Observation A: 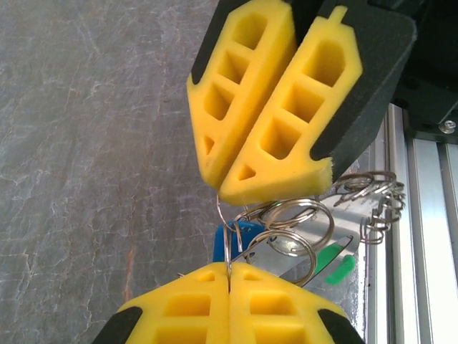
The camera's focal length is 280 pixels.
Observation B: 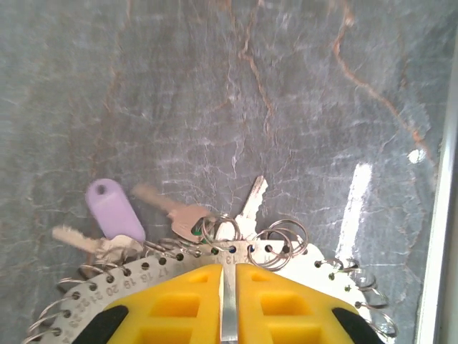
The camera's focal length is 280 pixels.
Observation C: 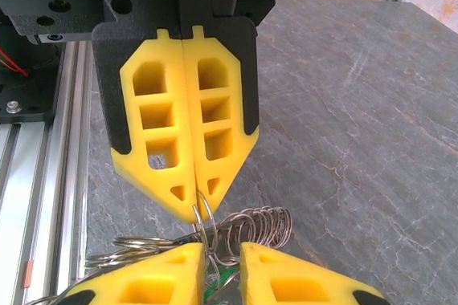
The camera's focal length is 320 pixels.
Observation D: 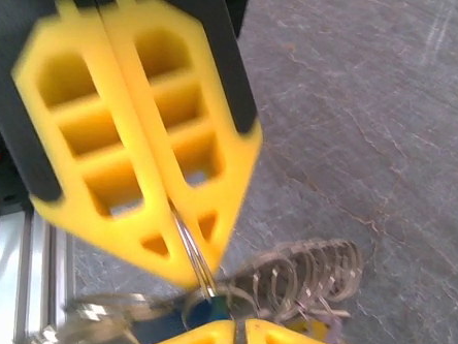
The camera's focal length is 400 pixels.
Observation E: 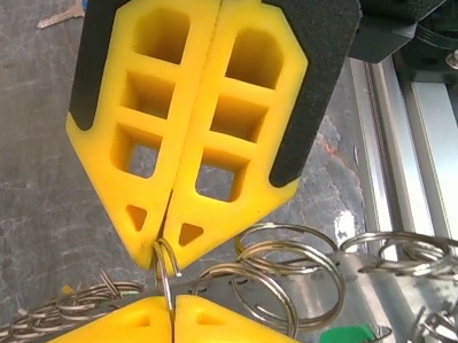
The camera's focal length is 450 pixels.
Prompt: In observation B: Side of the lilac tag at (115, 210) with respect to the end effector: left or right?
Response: left

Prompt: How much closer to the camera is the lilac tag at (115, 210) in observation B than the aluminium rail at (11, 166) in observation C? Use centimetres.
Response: 11 cm

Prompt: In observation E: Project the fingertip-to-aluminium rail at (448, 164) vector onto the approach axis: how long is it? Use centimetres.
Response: 17 cm

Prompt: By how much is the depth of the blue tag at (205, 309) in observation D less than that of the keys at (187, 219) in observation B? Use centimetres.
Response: 7 cm

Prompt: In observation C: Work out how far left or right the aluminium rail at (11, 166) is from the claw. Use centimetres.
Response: 19 cm to the left

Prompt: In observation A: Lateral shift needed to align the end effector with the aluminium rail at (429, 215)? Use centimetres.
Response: 17 cm to the right

